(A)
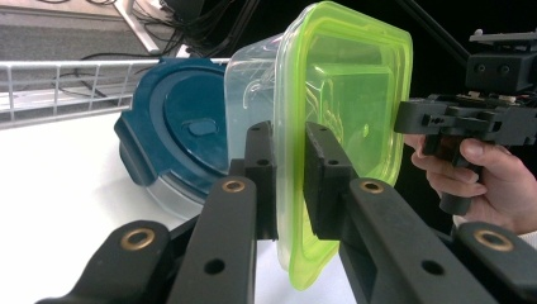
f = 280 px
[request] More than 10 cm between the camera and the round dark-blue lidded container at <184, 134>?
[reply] Yes
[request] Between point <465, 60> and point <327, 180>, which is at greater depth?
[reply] Point <465, 60>
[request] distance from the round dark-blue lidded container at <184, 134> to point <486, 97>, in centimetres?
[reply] 24.9 cm
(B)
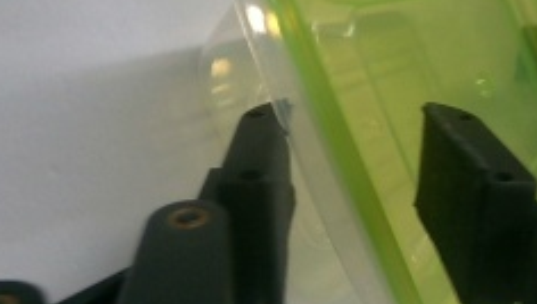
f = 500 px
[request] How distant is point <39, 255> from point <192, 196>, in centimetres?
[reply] 3.7 cm
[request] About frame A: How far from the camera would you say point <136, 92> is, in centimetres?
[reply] 19.1 cm
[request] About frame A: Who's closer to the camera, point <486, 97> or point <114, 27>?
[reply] Point <486, 97>
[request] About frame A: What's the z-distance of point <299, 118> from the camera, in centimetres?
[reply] 9.8 cm
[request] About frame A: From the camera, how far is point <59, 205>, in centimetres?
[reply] 18.7 cm
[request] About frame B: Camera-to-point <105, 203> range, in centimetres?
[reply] 11.5 cm
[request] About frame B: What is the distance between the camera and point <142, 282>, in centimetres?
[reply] 6.1 cm
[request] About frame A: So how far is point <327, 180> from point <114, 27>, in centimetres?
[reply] 201.7 cm
